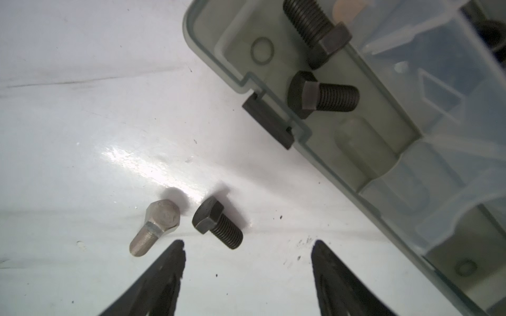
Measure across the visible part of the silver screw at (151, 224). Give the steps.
Actual span ≈ 4.7 cm
Edge pixels: (130, 242), (176, 205)
Apparent span = √((176 − 130)² + (242 − 205)²) = 59 px
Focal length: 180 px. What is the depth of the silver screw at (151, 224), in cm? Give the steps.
Distance = focal length × actual span / apparent span = 180 × 4.7 / 59 = 14.3 cm
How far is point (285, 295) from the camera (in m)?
0.17
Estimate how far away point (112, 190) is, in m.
0.15
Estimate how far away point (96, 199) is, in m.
0.15
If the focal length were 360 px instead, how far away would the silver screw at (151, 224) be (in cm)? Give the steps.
Distance = focal length × actual span / apparent span = 360 × 4.7 / 59 = 28.7 cm
